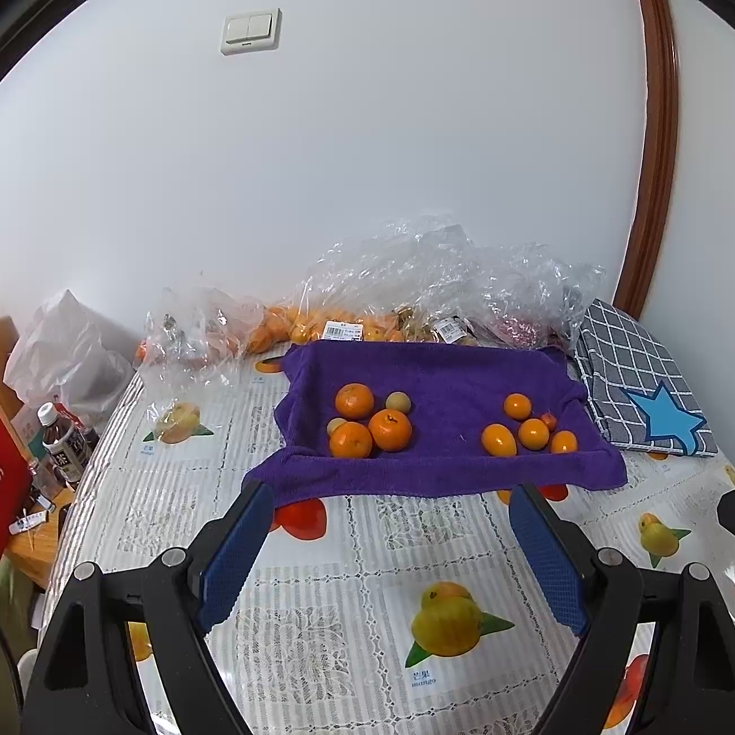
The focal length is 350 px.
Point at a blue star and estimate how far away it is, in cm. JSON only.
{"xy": [666, 419], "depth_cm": 39.5}
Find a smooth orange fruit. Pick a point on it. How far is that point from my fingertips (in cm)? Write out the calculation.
Where the fingertips would meet: at (391, 482), depth ≈ 13.1 cm
Smooth orange fruit: at (389, 427), depth ≈ 33.3 cm
Ahead = object depth − fingertip depth = 33.3 − 13.1 = 20.2 cm
Right of the fingertips ≈ -0.2 cm
Down from the fingertips ≈ -0.1 cm
Straight-line distance = √(ahead² + right² + down²) = √(20.2² + (-0.2)² + (-0.1)²) = 20.2 cm
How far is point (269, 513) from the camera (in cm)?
10.7
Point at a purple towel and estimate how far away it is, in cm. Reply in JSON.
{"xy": [455, 386], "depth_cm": 44.8}
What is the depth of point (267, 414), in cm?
38.3
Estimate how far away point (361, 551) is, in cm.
26.2
